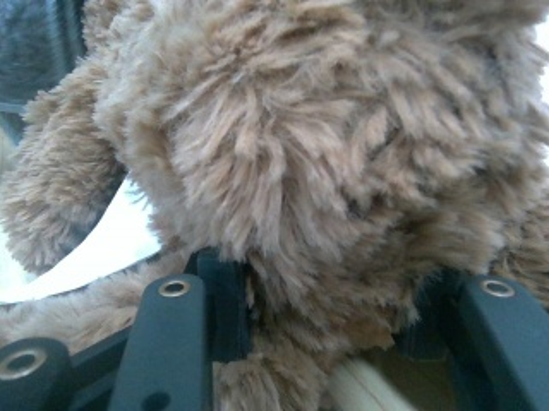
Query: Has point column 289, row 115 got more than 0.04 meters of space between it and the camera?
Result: yes
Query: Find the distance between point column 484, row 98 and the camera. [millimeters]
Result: approx. 68 millimeters
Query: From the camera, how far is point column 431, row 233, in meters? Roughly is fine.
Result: approx. 0.07 meters
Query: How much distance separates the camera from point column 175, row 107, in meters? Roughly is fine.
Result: approx. 0.07 meters
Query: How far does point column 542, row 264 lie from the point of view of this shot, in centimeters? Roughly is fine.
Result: approx. 9 centimeters
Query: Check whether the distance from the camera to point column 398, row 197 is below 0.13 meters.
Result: yes
